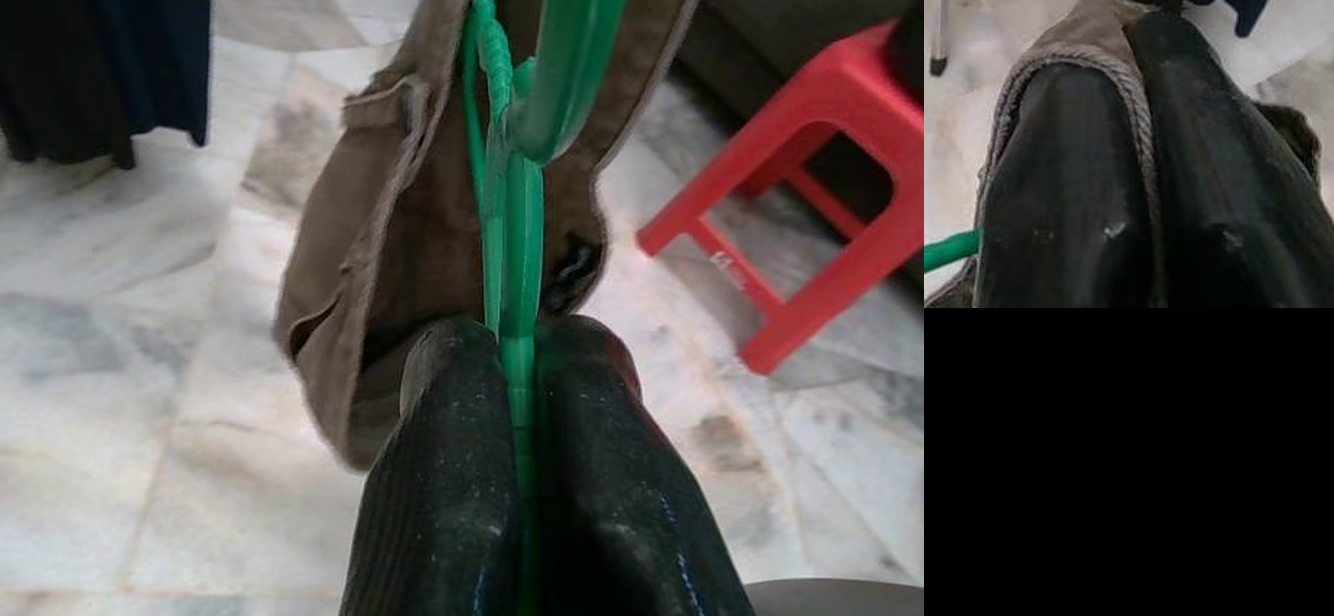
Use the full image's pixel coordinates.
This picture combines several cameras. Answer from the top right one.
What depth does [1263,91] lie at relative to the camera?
0.97 m

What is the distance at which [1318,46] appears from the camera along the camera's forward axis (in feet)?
3.29

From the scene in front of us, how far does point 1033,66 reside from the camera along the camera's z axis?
0.223ft

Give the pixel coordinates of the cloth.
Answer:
[1085, 46]

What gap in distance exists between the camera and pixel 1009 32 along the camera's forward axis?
1.02 metres

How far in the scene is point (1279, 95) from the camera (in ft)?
3.16

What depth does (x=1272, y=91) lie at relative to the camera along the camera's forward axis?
0.97 metres
